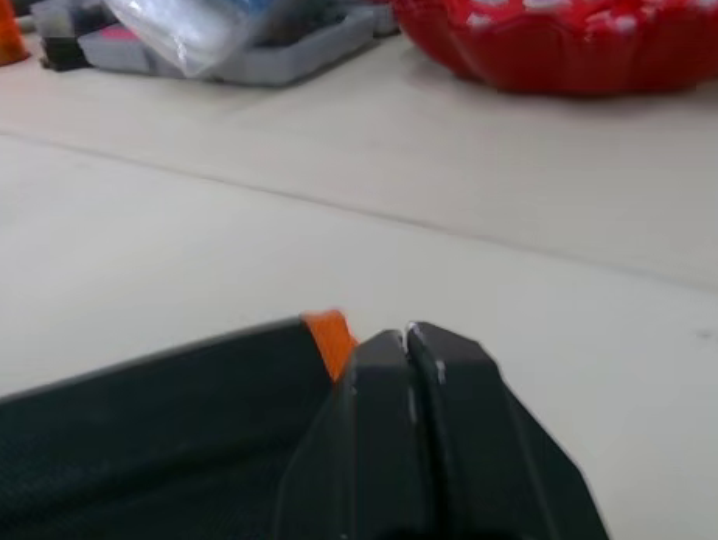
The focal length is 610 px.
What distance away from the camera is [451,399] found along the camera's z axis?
0.231 ft

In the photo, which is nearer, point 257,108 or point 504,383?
point 504,383

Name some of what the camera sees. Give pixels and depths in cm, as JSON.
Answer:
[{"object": "roll", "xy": [55, 450], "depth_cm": 13.4}]

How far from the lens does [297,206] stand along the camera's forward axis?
26.3 cm

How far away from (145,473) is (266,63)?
327 mm

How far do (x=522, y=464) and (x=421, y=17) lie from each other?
0.328m

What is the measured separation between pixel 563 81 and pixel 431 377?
0.285m

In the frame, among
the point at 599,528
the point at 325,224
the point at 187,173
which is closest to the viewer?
the point at 599,528

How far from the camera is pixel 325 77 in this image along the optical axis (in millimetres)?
437

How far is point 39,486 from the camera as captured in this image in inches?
4.93

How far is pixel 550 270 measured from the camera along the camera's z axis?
0.205m

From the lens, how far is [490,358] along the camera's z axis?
80mm

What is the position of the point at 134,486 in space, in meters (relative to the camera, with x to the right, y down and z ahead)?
(-0.047, 0.045, 0.125)

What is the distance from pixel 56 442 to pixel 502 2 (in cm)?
45.3

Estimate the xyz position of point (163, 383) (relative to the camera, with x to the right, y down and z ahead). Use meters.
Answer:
(-0.048, 0.028, 0.150)

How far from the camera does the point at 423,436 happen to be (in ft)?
0.221

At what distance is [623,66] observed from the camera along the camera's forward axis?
30.3 cm

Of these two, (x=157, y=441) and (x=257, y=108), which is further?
(x=257, y=108)
